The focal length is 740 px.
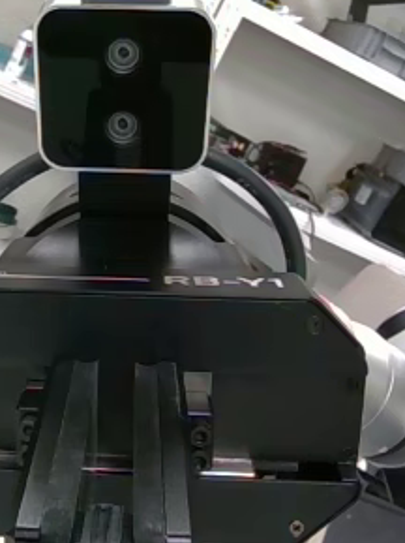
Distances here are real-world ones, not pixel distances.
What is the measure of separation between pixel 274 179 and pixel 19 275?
302.7 cm

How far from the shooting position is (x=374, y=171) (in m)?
3.214

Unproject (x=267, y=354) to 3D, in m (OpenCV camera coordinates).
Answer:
(0.015, 0.019, 0.173)

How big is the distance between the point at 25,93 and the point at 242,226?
2.311 m

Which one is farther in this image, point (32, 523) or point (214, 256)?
point (214, 256)

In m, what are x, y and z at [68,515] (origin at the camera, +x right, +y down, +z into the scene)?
(-0.022, 0.040, 0.120)

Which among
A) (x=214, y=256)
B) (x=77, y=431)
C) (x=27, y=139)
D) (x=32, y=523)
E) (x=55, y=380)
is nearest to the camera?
(x=32, y=523)

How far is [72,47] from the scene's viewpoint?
165 millimetres

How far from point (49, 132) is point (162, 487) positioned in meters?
0.091

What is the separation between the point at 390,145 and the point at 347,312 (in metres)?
1.758

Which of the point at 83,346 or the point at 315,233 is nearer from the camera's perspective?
the point at 83,346

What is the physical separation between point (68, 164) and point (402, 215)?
115.29 inches

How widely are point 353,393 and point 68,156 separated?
88 mm

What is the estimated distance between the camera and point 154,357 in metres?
0.173

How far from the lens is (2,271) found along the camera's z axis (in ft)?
0.586

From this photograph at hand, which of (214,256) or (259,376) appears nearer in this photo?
(259,376)

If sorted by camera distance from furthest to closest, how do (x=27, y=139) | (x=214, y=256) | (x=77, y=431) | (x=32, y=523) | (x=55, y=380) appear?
(x=27, y=139) > (x=214, y=256) > (x=55, y=380) > (x=77, y=431) > (x=32, y=523)

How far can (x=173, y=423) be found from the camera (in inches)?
5.83

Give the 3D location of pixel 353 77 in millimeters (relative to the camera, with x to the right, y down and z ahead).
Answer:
(634, -823, 3206)

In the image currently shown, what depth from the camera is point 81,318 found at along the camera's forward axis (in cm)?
16.9

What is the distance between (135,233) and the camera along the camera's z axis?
20.7 cm

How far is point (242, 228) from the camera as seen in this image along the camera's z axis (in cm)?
33.2

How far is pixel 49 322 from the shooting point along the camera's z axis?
169 millimetres
